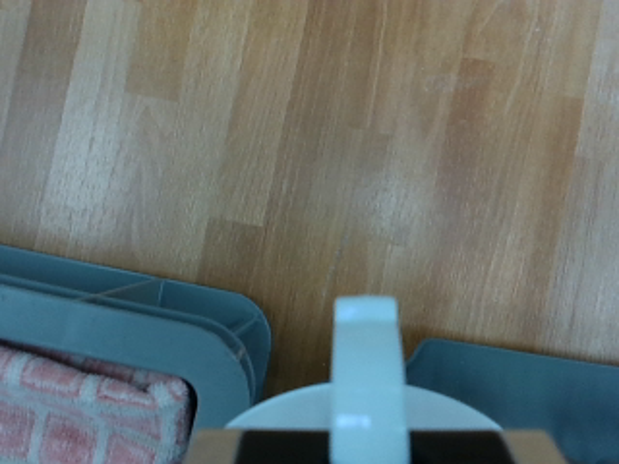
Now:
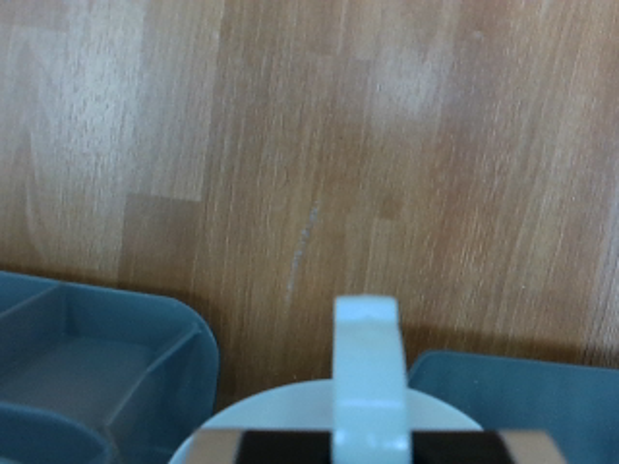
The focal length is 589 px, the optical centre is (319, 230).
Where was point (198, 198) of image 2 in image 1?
[260, 224]
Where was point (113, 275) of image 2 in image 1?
[192, 278]
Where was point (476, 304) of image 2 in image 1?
[461, 313]
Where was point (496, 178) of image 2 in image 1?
[475, 220]
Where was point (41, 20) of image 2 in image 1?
[161, 93]
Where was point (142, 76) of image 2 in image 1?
[228, 136]
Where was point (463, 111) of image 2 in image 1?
[452, 172]
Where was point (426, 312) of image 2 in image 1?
[424, 317]
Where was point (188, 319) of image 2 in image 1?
[250, 311]
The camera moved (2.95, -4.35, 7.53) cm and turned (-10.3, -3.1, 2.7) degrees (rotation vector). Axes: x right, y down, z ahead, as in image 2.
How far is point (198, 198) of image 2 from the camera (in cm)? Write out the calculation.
Same point in image 1: (260, 224)
Lens distortion: small
Corrected for the turn = (260, 224) rotated by (10.3, 3.1, -2.7) degrees = (289, 119)
Parallax in x = 289 - 198 = 91 px
Pixels from centre = 289 - 319 = -30 px
Depth = (focal length * move right - pixels from centre * move ahead) / parallax = (589 * 2.95 - (-30) * 7.53) / 91 = (1737.55 - (-225.9)) / 91 = 1963.45 / 91 = 21.6 cm
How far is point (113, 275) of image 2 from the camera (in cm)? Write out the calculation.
Same point in image 1: (192, 278)
Lens distortion: small
Corrected for the turn = (192, 278) rotated by (10.3, 3.1, -2.7) degrees = (225, 177)
Parallax in x = 225 - 113 = 112 px
Pixels from centre = 225 - 319 = -94 px
Depth = (focal length * move right - pixels from centre * move ahead) / parallax = (589 * 2.95 - (-94) * 7.53) / 112 = (1737.55 - (-707.82)) / 112 = 2445.37 / 112 = 21.8 cm
